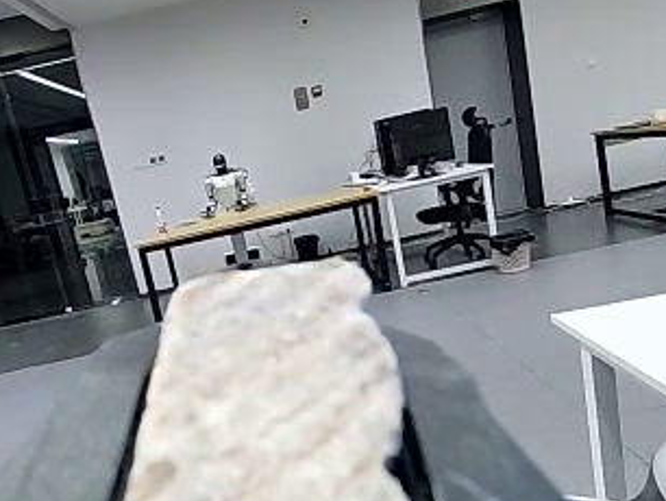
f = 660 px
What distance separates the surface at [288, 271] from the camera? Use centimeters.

9.0 cm.

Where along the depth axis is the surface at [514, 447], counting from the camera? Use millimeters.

69 mm.

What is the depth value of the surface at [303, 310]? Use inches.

3.2 in.

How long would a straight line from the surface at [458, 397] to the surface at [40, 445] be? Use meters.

0.046 m.

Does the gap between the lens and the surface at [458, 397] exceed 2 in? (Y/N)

Y.

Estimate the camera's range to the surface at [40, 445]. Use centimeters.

6.6 cm.

